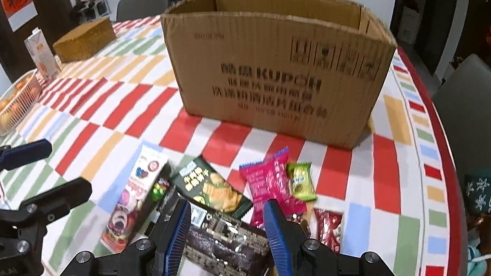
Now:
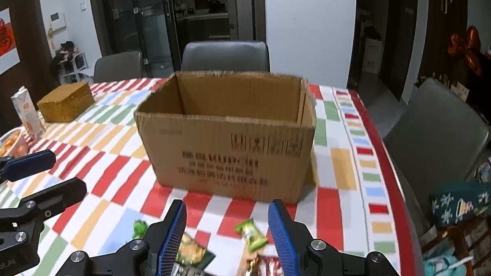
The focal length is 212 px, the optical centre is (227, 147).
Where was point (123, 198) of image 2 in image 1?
[139, 130]
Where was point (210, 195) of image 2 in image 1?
[249, 128]
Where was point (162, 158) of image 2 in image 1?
[193, 75]
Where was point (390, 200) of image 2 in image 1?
[442, 166]
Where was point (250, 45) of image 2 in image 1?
out of view
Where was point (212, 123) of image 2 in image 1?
[268, 22]
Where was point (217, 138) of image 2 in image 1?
[271, 44]
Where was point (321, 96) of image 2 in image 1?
hidden
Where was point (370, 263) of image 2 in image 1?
on the gripper
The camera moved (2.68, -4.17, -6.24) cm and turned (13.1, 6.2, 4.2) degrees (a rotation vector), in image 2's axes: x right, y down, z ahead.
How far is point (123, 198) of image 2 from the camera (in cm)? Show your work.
Match in image 1: (139, 130)
Lens distortion: too large to triangulate
Estimated depth ~ 34.0 cm
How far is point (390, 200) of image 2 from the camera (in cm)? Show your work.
Match in image 1: (442, 166)
Lens distortion: too large to triangulate
Estimated depth ~ 28.3 cm
